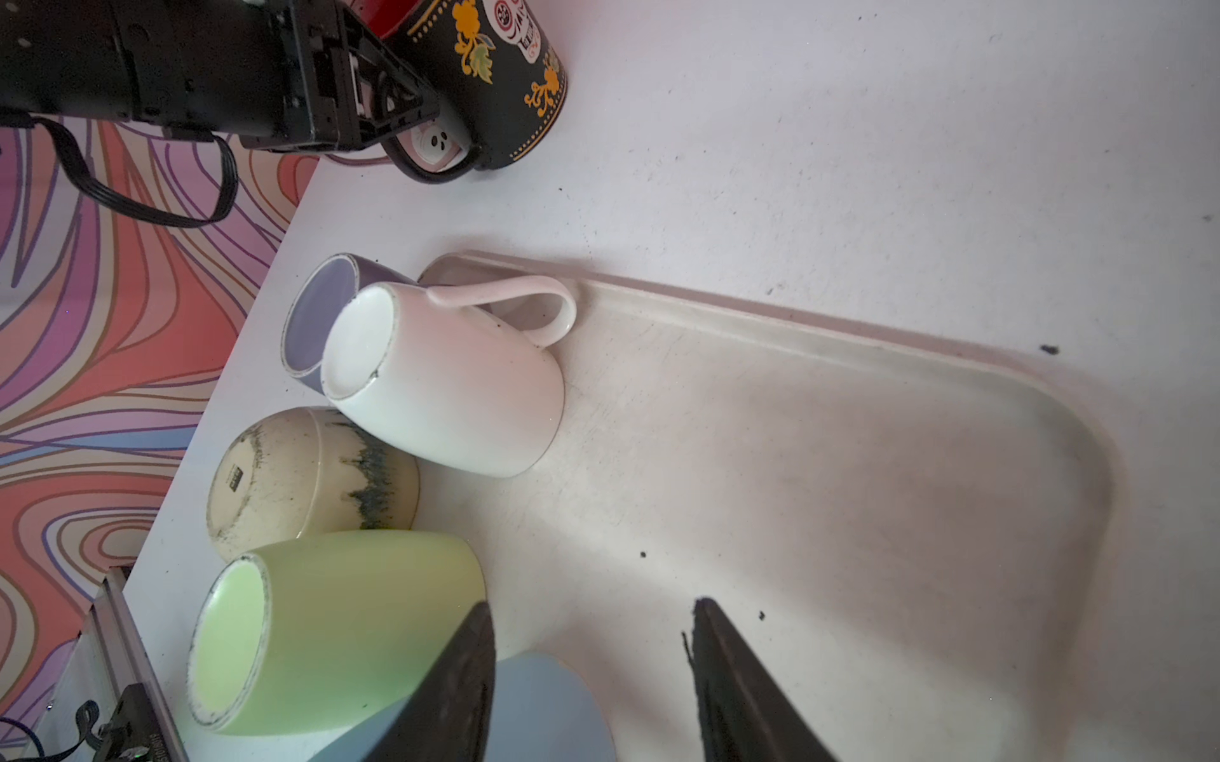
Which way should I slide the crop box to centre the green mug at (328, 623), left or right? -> Left
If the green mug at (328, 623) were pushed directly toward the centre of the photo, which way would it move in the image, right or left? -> Right
